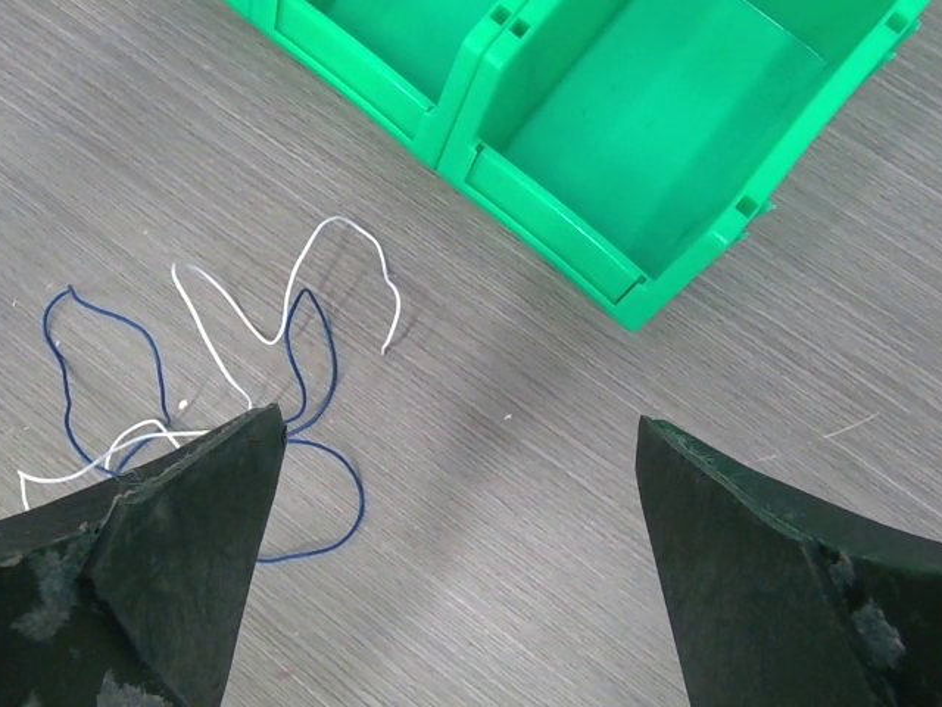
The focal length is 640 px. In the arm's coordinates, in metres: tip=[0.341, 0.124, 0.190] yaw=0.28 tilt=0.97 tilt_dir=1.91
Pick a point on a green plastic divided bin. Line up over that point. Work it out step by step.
Green plastic divided bin: pixel (649, 106)
Where the gripper would land: (492, 417)
Gap right in the image ≈ 0.080 m
Gap up in the image ≈ 0.157 m
Image right, in the arm's axes = (cos(yaw), sin(yaw)) = (cos(0.28), sin(0.28)) = (0.961, 0.276)
Image up, in the arm's axes = (-sin(yaw), cos(yaw)) = (-0.276, 0.961)
Move = gap right × image right + gap up × image up = 0.080 × (0.961, 0.276) + 0.157 × (-0.276, 0.961) = (0.034, 0.173) m
Target = tip + move = (0.341, 0.124) + (0.034, 0.173) = (0.375, 0.297) m
Distance to move = √(0.034² + 0.173²) = 0.176 m
Lined up before moving (within 0.02 m)? 0.176 ≥ 0.02, so no
